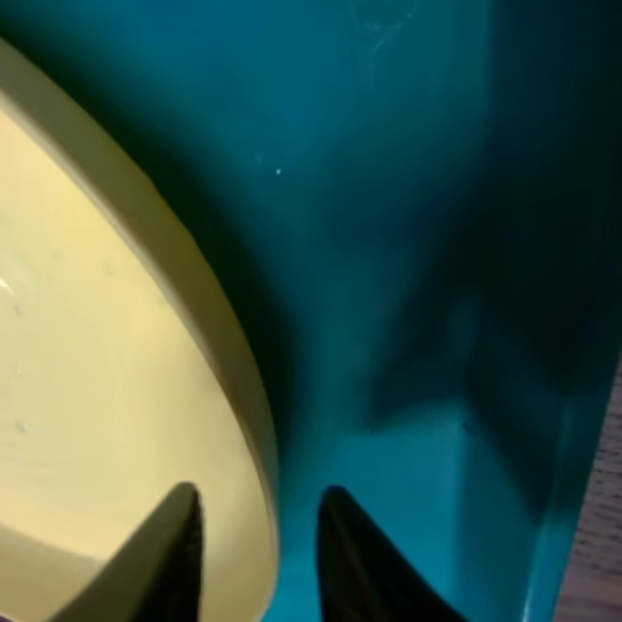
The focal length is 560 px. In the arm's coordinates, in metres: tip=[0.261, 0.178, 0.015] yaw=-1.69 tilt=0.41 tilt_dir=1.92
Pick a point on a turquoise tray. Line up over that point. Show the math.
Turquoise tray: pixel (403, 149)
Where the gripper would land: (281, 459)
Offset right in the picture ≈ 0.012 m
Offset up in the picture ≈ 0.058 m
Picture right, in the arm's axes = (cos(yaw), sin(yaw)) = (cos(-1.69), sin(-1.69)) = (-0.119, -0.993)
Picture up, in the arm's axes = (-sin(yaw), cos(yaw)) = (0.993, -0.119)
Move = offset right × picture right + offset up × picture up = 0.012 × (-0.119, -0.993) + 0.058 × (0.993, -0.119) = (0.056, -0.019) m
New position = tip + move = (0.261, 0.178) + (0.056, -0.019) = (0.317, 0.159) m
Distance to move = √(0.056² + (-0.019)²) = 0.059 m
Lined up already (within 0.02 m)? 0.059 ≥ 0.02, so no
